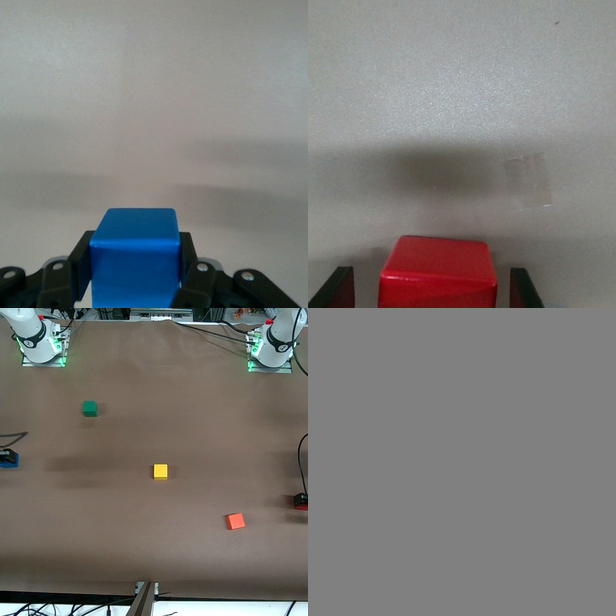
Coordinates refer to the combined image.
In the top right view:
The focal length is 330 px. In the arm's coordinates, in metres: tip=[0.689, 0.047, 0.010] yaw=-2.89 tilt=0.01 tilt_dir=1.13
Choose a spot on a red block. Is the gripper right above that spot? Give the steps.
Red block: pixel (438, 293)
Going straight down, the gripper lands at: (431, 280)
Gap right in the image ~ 0.004 m
Gap up in the image ~ 0.007 m (measured parallel to the ground, though from here the point appears below the landing spot)
Image right, in the arm's axes = (cos(yaw), sin(yaw)) = (cos(-2.89), sin(-2.89)) = (-0.969, -0.249)
Image up, in the arm's axes = (-sin(yaw), cos(yaw)) = (0.249, -0.969)
Move = gap right * image right + gap up * image up = 0.004 * (-0.969, -0.249) + 0.007 * (0.249, -0.969) = (-0.002, -0.008) m
Goal = tip + move = (0.689, 0.047) + (-0.002, -0.008) = (0.687, 0.039) m
Distance to move = sqrt((-0.002)**2 + (-0.008)**2) = 0.008 m
Lined up (within 0.02 m)? 0.008 < 0.02, so yes
